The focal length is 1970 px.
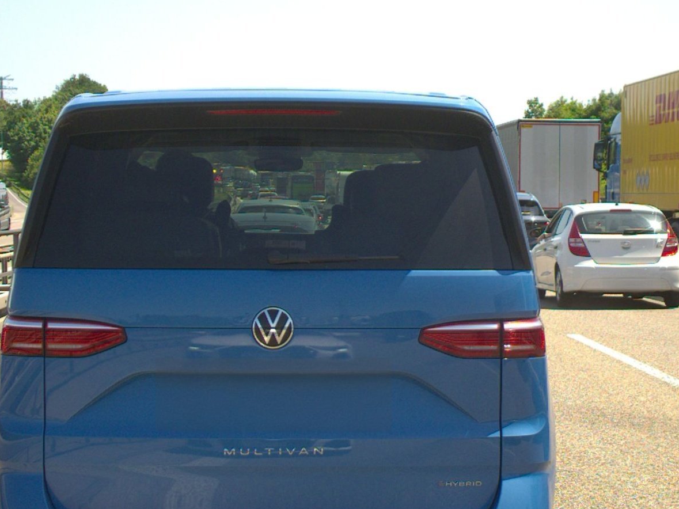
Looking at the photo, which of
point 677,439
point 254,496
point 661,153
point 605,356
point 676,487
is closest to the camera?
point 254,496

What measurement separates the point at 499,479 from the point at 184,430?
100 centimetres

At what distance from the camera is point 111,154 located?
624 centimetres

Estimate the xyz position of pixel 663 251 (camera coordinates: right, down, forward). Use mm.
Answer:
(4491, -42, 27389)

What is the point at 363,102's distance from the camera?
6.74 m

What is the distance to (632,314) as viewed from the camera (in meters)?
25.9

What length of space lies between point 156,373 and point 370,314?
689 mm

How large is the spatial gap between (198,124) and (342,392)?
0.95 meters

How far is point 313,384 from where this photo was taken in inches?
242

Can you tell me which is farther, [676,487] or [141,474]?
[676,487]

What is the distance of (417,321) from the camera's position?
614 cm

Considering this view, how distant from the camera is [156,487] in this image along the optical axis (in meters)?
6.14

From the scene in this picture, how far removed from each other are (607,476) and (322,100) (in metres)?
4.77

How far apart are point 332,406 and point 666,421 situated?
7602 millimetres

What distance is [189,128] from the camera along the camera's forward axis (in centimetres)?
621

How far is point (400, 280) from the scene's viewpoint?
6123mm

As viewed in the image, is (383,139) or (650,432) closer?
(383,139)

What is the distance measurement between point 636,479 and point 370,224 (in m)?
4.97

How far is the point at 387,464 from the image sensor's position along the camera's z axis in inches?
242

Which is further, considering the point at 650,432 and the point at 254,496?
the point at 650,432

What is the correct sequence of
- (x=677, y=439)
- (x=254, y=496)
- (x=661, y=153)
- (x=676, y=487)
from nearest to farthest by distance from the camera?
(x=254, y=496), (x=676, y=487), (x=677, y=439), (x=661, y=153)

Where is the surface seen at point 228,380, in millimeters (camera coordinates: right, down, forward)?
(-344, 389, 6139)

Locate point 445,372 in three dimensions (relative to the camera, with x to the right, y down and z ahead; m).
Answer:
(0.33, 0.36, 6.14)
